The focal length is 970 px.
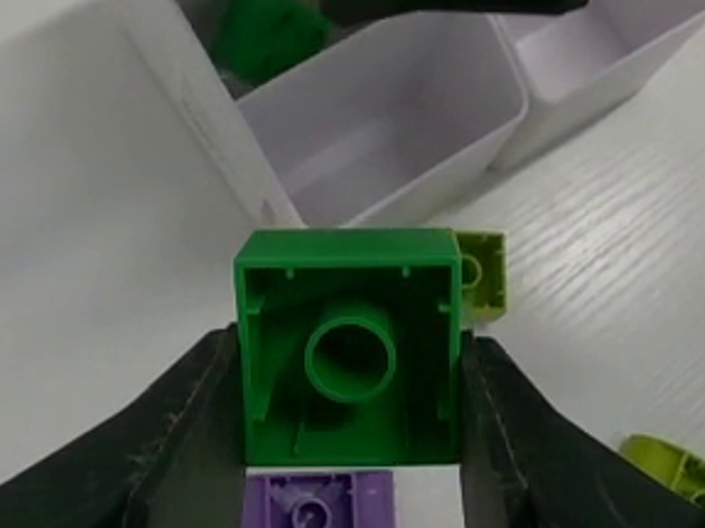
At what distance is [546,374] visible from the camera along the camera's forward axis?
38.0 centimetres

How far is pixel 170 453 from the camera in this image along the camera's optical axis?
9.8 centimetres

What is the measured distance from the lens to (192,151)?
389mm

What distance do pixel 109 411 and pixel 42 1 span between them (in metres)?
0.172

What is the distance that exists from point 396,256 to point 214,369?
3.2cm

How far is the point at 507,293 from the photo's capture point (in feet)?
1.271

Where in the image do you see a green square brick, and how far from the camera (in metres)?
[342, 303], 0.146 metres

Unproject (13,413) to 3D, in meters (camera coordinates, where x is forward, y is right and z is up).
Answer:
(0.355, -0.123, -0.054)

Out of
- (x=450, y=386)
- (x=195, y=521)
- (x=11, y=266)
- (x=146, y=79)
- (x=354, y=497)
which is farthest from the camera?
(x=146, y=79)

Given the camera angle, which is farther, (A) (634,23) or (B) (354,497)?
(A) (634,23)

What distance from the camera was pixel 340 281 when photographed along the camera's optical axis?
0.488 feet

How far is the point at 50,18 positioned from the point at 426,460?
0.315 metres

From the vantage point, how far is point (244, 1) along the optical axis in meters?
0.337

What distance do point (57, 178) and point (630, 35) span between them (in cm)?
24.6

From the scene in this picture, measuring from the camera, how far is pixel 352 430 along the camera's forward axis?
0.148m

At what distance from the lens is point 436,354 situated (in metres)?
0.147

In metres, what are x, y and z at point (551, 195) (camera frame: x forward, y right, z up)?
(0.401, 0.084, 0.029)

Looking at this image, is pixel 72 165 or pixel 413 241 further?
pixel 72 165
